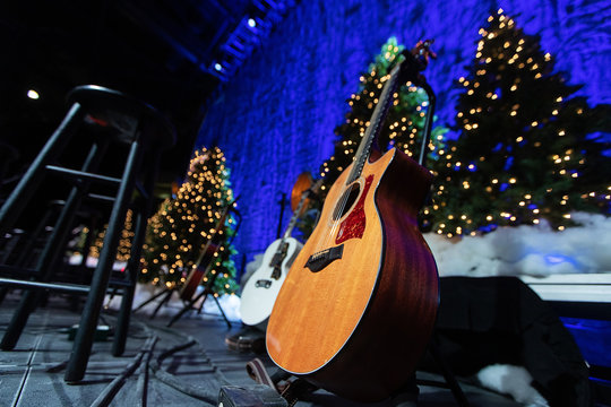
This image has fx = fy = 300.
1. How far is the guitar bridge seen at [324, 258] from where the picture was taken?
Approximately 86.0 cm.
2. Say the depth of the stool leg seen at [103, 269].
I'd estimate 97.9 cm.
3. Can you see whether the spot at [476, 268] or the acoustic guitar seen at [361, 275] is farther from the camera?
The spot at [476, 268] is further away.
4. Which lies at a shorter distance from the camera: the spot at [396, 161] or the spot at [493, 314]?
the spot at [396, 161]
5. Taking 40 cm as the threshold, is the spot at [390, 325] beyond it from the camera? Return a boolean.
True
6. If I drew a straight line from the spot at [396, 161] to the acoustic guitar seen at [361, 275], how long would it be?
My estimate is 41.7 cm.
